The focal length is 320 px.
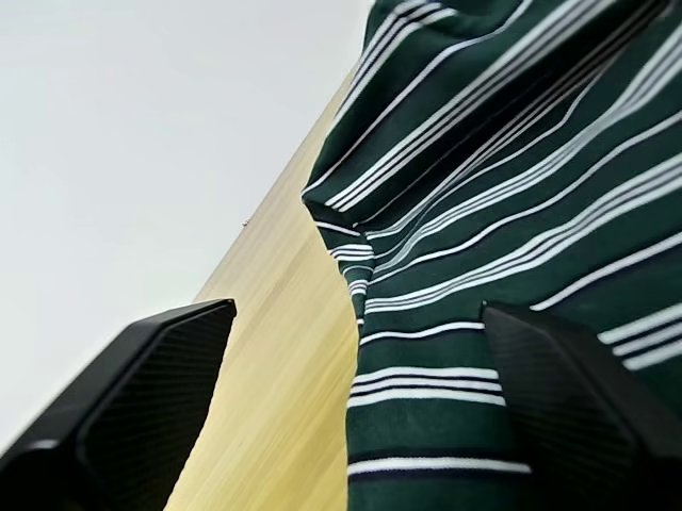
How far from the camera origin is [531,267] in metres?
0.084

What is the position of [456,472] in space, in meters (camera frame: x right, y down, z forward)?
(0.022, 0.038, 0.063)

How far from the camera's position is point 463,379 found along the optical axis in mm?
73

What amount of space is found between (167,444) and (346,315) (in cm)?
11.1

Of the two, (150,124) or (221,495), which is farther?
(150,124)

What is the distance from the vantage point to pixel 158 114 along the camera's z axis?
61.3 centimetres

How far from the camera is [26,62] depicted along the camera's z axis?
529mm

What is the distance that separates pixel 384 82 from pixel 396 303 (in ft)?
0.322

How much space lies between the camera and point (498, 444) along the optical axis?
63 millimetres

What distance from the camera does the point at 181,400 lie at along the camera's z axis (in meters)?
0.071

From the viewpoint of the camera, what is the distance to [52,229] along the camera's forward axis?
603mm

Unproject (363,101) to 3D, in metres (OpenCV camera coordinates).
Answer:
(0.008, -0.079, 0.145)

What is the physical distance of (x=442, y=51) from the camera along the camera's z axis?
0.128 metres

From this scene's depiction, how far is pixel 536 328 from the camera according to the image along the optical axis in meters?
0.064

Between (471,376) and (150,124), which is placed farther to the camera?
(150,124)

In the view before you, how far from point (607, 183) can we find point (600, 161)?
0.49 inches

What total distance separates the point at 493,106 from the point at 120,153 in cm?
70.0

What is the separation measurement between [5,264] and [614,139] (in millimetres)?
865

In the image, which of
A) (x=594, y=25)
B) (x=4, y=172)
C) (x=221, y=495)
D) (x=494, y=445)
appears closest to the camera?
(x=494, y=445)

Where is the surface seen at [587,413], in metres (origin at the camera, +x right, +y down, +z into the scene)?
(0.038, 0.022, 0.051)

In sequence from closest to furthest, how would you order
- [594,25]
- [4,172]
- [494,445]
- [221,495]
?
[494,445]
[594,25]
[221,495]
[4,172]

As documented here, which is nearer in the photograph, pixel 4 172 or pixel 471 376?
pixel 471 376
